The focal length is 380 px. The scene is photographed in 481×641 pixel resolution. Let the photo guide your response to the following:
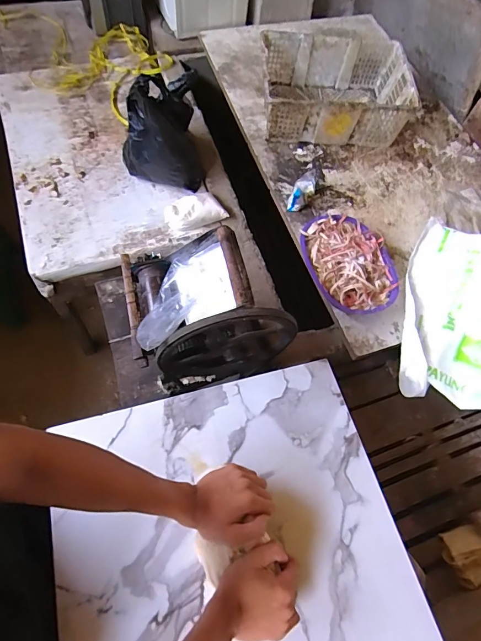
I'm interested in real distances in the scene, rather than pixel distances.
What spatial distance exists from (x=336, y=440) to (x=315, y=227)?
58.4 centimetres

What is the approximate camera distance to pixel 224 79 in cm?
139.7

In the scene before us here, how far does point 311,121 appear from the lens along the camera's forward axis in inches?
47.33

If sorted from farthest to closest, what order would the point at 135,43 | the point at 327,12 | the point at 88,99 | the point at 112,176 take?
the point at 327,12 → the point at 135,43 → the point at 88,99 → the point at 112,176

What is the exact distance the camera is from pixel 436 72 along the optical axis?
147.8 centimetres

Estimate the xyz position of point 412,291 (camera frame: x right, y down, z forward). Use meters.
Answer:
(0.427, -0.072, 0.949)

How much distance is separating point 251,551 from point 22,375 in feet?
4.143

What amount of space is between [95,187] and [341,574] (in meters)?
1.136

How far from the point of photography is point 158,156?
3.455 feet

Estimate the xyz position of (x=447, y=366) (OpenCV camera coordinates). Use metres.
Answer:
(0.481, 0.106, 0.891)

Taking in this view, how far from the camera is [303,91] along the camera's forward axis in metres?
1.408

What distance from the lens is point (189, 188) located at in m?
1.158

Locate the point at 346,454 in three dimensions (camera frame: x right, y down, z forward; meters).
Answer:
(0.177, 0.224, 0.638)

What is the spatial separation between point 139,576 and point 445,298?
85.7 centimetres

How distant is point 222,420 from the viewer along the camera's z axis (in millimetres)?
642

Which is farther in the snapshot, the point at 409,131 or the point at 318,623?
the point at 409,131

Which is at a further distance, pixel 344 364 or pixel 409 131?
pixel 409 131

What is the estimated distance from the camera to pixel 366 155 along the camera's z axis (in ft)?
4.207

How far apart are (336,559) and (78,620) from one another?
0.365 metres

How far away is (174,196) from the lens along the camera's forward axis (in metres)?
1.165

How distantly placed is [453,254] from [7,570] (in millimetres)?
1036

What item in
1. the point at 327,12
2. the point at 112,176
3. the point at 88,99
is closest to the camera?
the point at 112,176
